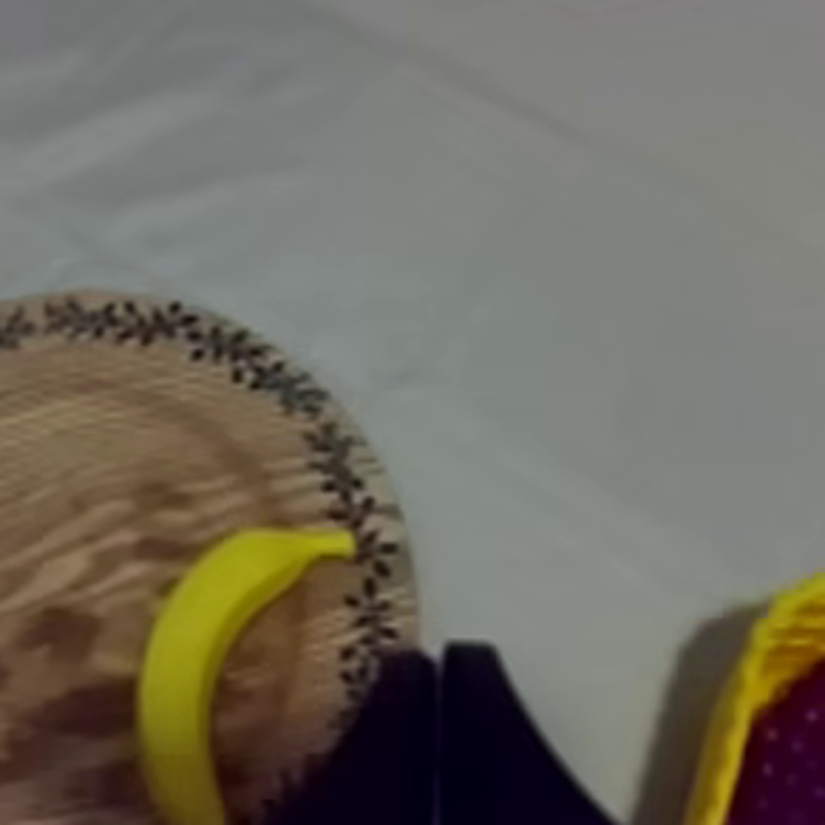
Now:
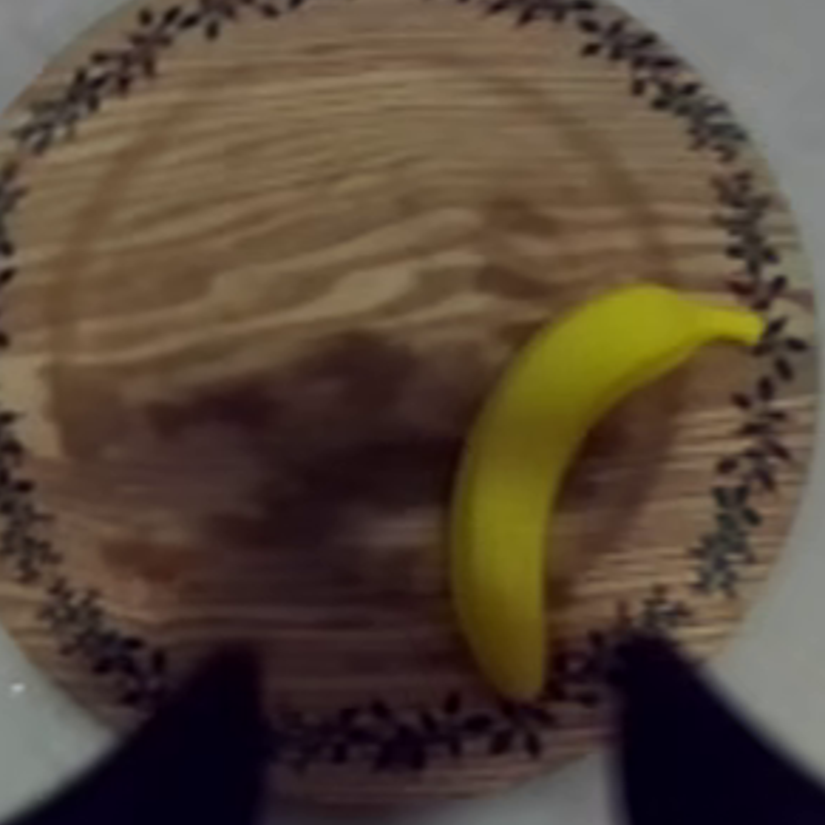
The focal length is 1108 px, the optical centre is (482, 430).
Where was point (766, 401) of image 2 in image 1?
[372, 596]
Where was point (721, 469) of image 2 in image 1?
[343, 656]
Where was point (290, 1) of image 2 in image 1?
out of view
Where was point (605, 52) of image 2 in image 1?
[209, 353]
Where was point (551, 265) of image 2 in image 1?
[190, 528]
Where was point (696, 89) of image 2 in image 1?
[282, 366]
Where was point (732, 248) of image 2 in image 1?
[327, 484]
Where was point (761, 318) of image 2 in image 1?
[355, 534]
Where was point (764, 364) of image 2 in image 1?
[365, 568]
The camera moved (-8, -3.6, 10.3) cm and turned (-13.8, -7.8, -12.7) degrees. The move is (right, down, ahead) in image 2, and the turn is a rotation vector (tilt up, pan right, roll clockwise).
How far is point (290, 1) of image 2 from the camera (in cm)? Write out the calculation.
Same point in image 1: out of view, so can't triangulate
Depth ≈ 37.4 cm
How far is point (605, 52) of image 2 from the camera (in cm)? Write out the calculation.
Same point in image 1: (209, 353)
Lens distortion: too large to triangulate
Depth ≈ 37.9 cm
